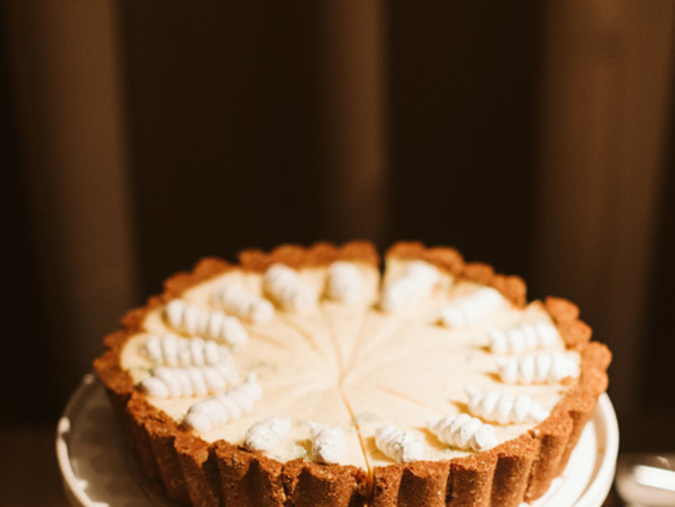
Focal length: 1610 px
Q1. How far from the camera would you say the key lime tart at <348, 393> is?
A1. 84.9 cm

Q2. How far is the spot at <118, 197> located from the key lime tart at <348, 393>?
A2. 40.0 cm

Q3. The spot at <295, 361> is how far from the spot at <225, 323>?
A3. 4.5 cm

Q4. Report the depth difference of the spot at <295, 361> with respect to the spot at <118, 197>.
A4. -29.9 cm

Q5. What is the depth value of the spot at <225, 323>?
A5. 88.4 cm

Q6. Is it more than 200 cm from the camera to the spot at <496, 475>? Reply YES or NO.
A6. NO

